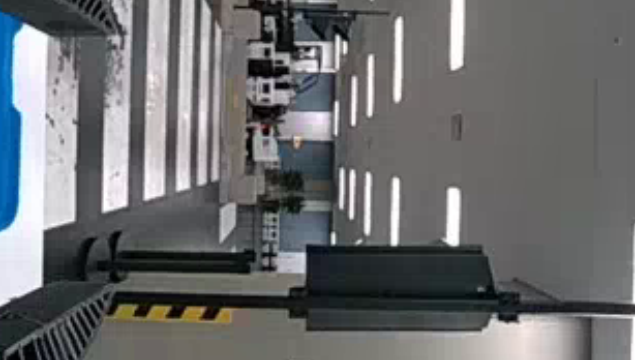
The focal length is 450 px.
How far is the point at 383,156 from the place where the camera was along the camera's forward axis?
7.71m

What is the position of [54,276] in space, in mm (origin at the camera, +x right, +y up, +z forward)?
(-1250, -461, 2033)

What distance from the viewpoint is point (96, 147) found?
95.43 inches

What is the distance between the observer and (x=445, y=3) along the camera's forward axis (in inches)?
191.98

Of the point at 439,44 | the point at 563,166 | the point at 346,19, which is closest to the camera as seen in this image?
the point at 563,166

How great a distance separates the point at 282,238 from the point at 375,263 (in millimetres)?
11733

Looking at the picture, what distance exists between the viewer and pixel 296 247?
13.35 meters

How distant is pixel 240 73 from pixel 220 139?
1400mm

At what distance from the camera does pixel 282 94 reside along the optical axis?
34.329 ft

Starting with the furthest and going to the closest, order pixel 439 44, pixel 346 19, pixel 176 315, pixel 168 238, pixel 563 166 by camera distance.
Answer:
1. pixel 346 19
2. pixel 439 44
3. pixel 168 238
4. pixel 563 166
5. pixel 176 315

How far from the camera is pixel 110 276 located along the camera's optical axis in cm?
260.7

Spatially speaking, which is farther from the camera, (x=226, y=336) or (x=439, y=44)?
(x=439, y=44)

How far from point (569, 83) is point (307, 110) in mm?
10724

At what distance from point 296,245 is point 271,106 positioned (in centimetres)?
466.2

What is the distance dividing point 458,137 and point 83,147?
3.44 meters

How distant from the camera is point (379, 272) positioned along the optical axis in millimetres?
1774

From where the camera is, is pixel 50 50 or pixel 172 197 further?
pixel 172 197

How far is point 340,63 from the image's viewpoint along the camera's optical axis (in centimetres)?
1287.5

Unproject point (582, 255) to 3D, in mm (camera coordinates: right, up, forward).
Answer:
(1443, -412, 2609)

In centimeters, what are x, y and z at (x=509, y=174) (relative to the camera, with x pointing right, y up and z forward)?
(140.9, 4.3, 344.8)

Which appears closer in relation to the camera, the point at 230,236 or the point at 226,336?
the point at 226,336

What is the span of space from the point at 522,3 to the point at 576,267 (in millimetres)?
1876

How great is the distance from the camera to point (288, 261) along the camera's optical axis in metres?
13.35
